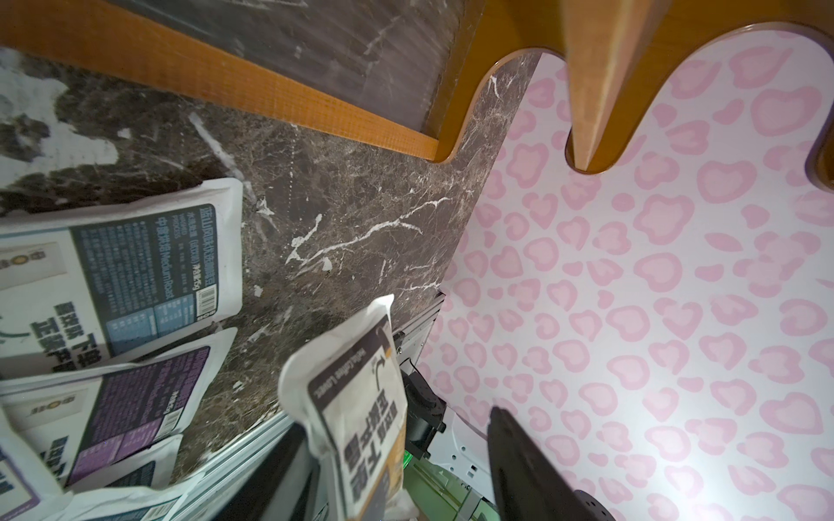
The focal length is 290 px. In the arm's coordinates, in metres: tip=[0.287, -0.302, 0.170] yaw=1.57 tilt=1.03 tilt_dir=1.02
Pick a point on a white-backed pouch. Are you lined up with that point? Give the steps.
White-backed pouch: at (120, 277)
Spot straight below the gripper: (175, 229)
Gap right in the image ≈ -0.029 m
Gap up in the image ≈ -0.007 m
Image right, in the arm's axes = (cos(yaw), sin(yaw)) = (cos(1.57), sin(1.57)) = (0.001, 1.000)
Image up, in the arm's axes = (-sin(yaw), cos(yaw)) = (-1.000, 0.001)
Move = gap right · image right + gap up · image up = -0.029 · (0.001, 1.000) + (-0.007) · (-1.000, 0.001) = (0.007, -0.029) m
Goal = tip + move = (0.287, -0.302) + (0.007, -0.029) = (0.294, -0.331) m
Distance to move = √(0.007² + (-0.029)²) = 0.030 m
Lined up (within 0.02 m)? 0.030 ≥ 0.02, so no
